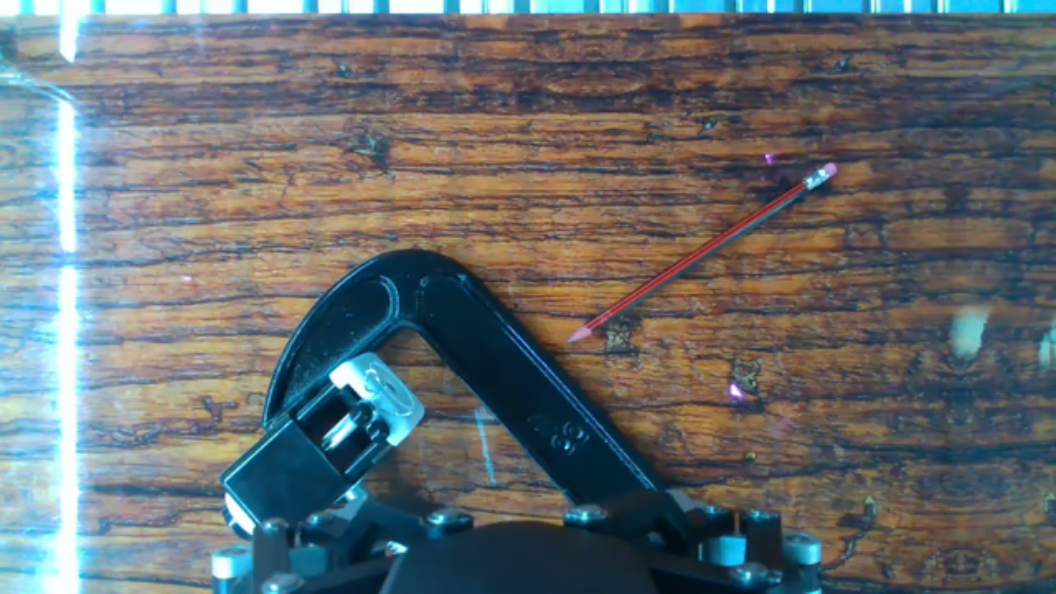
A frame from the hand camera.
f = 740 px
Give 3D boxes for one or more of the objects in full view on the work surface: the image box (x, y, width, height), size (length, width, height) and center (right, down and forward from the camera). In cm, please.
1. black metal clamp: [221, 251, 442, 282], [21.3, 13.1, 9.7], [-3.4, 4.4, 37.9] cm

